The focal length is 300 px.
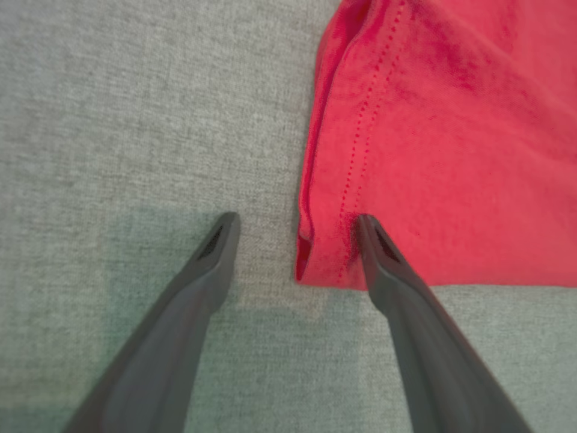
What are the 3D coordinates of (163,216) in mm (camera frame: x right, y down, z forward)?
(-38, 0, 88)

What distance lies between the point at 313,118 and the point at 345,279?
58mm

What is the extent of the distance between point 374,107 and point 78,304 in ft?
0.380

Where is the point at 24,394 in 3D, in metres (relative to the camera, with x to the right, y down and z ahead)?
(-0.074, 0.050, 0.079)

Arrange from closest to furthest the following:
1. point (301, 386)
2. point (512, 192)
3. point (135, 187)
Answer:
point (135, 187) < point (301, 386) < point (512, 192)

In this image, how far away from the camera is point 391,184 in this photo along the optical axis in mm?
112

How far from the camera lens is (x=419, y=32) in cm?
11.0

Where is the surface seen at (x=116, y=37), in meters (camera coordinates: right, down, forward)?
(-0.051, -0.053, 0.083)

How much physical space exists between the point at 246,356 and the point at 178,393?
0.037 metres

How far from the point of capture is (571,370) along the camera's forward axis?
15.9cm

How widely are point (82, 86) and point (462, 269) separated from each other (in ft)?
0.501

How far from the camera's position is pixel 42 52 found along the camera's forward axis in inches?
3.04

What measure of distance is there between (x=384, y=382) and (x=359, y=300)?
0.122ft

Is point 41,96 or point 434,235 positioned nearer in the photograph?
point 41,96

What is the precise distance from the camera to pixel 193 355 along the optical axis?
0.071 meters

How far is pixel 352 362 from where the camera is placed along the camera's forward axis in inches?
4.38

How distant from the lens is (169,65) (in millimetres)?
87

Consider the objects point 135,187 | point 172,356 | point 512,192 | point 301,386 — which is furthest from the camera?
point 512,192

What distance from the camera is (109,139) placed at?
0.083m

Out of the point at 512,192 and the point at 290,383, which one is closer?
the point at 290,383

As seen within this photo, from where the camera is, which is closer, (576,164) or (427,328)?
(427,328)

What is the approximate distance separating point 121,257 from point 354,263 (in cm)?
7.6

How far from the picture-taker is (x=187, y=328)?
0.069 m
